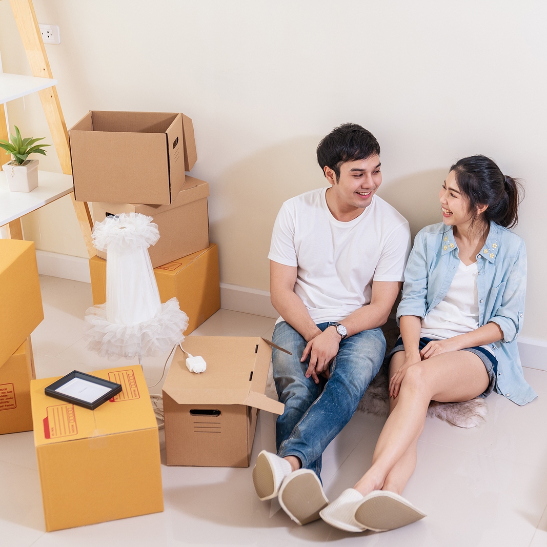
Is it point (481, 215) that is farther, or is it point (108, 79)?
point (108, 79)

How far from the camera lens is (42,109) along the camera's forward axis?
2748 millimetres

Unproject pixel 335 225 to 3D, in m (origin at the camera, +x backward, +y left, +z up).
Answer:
(-2.13, -0.22, 0.17)

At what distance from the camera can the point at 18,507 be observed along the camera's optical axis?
5.47ft

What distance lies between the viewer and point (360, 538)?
1555 mm

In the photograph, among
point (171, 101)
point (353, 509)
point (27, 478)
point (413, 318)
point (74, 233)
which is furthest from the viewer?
point (74, 233)

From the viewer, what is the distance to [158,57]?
248 centimetres

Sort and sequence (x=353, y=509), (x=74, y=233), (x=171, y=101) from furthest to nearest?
1. (x=74, y=233)
2. (x=171, y=101)
3. (x=353, y=509)

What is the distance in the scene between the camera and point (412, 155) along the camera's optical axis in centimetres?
222

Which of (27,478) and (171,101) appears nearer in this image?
(27,478)

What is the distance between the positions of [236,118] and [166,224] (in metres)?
0.53

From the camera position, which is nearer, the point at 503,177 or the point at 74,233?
the point at 503,177

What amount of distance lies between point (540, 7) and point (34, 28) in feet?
6.24

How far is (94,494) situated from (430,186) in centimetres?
157

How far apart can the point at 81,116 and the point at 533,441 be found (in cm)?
232

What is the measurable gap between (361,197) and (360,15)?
66 centimetres

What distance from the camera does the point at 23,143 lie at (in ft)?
8.21

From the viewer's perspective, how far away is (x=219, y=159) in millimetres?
2572

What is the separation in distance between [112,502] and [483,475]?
109cm

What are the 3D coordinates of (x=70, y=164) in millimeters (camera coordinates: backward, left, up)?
(-2648, 914, 490)

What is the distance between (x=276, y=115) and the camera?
7.80 ft

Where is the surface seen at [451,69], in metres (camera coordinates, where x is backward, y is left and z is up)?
(-2.04, -0.62, 0.71)

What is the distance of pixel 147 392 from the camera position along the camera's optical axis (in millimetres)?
1679
